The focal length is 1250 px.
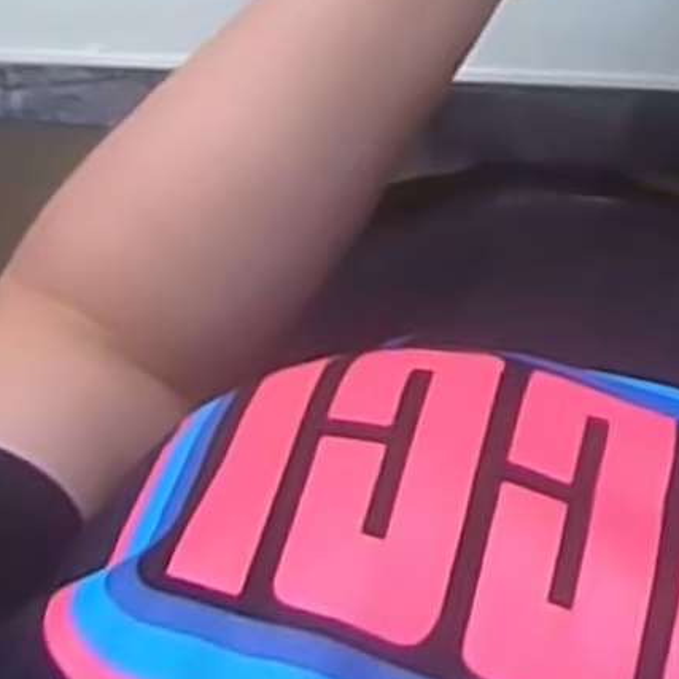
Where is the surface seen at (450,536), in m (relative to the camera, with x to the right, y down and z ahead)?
(0.022, 0.037, 0.243)

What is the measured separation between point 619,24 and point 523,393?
11.89 inches

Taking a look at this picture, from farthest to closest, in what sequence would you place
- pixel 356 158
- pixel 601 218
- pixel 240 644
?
pixel 601 218 > pixel 356 158 > pixel 240 644

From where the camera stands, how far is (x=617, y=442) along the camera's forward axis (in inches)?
10.29

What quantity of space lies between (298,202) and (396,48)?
0.054 metres

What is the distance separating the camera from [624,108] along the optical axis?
1.747ft

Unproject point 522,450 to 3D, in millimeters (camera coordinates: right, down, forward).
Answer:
(37, 23, 257)

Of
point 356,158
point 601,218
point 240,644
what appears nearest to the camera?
point 240,644

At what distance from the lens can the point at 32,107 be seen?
0.591 m

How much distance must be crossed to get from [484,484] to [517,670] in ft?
0.121

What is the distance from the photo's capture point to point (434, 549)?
0.241 meters

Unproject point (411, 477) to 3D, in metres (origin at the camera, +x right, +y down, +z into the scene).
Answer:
(0.014, 0.027, 0.251)

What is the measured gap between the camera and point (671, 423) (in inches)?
10.63

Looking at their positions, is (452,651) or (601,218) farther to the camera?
(601,218)

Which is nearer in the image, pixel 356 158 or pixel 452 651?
pixel 452 651

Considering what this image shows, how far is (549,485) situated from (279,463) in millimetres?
54

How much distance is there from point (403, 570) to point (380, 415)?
0.123 ft

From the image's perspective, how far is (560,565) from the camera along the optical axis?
24.1 centimetres

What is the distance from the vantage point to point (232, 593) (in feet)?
0.772

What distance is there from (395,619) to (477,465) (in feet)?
0.120

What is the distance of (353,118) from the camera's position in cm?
36.7

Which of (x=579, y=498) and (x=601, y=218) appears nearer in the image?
(x=579, y=498)

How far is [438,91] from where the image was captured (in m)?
0.375
